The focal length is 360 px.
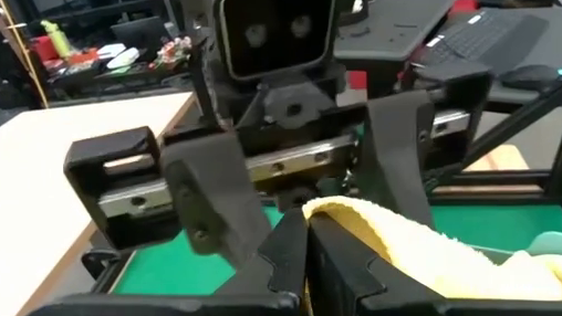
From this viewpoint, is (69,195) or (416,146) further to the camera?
(69,195)

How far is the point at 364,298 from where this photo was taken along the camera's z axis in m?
0.058

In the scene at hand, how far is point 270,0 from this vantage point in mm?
133

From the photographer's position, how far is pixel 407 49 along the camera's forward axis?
85.1cm

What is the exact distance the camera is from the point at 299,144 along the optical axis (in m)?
0.161

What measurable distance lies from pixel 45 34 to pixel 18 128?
1628mm

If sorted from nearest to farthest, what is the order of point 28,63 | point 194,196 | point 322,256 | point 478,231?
1. point 322,256
2. point 194,196
3. point 478,231
4. point 28,63

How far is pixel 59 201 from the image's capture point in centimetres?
81.3

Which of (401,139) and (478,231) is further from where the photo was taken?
(478,231)

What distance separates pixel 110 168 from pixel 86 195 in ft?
0.048

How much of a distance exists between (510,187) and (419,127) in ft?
1.803

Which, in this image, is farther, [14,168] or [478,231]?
[14,168]

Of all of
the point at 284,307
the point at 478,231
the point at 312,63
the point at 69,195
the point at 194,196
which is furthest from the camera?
the point at 69,195

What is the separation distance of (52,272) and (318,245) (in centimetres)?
71.6

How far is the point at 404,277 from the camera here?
0.066 metres

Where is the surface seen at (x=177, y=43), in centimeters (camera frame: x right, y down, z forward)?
(-62.9, -69.4, 216.7)

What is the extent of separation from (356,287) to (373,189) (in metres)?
0.089

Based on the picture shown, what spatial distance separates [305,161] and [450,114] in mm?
76

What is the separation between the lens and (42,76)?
6.724ft

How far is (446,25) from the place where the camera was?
1.044 metres

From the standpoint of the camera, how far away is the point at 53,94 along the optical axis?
2.106m

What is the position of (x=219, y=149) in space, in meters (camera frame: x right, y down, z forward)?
(-0.022, -0.003, 0.130)

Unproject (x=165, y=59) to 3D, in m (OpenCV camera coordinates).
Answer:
(-0.639, -0.546, 1.967)
